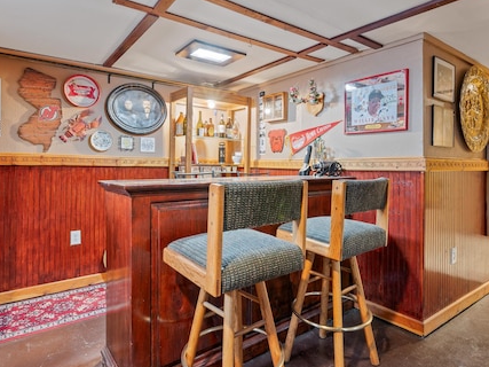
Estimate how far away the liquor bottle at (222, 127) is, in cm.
380.7
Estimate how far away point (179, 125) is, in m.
3.455
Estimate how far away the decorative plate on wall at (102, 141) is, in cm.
306.8
